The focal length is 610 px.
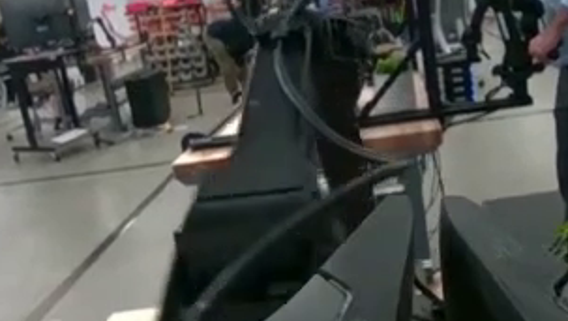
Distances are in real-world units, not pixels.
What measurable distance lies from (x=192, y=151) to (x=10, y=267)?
2052 millimetres

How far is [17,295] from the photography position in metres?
3.133

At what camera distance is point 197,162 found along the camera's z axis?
1760mm

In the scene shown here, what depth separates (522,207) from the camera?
280.8 centimetres

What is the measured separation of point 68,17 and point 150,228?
2.603m

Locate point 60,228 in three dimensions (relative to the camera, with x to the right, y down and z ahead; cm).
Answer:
(-130.0, 39.2, 387.8)

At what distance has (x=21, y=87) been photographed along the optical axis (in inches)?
208.89

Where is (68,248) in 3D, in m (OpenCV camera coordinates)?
(-1.156, 0.474, 3.571)

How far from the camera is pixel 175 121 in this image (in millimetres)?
5710

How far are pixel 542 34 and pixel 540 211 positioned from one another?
1310 mm

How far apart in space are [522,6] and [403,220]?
1.807 metres

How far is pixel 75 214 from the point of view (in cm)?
404.4

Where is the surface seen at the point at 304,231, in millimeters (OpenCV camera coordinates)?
(11, 36, 313)

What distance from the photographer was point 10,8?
17.262ft

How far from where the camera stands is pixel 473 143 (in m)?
3.796

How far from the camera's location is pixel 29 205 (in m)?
4.416

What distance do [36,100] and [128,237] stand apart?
2.543 metres
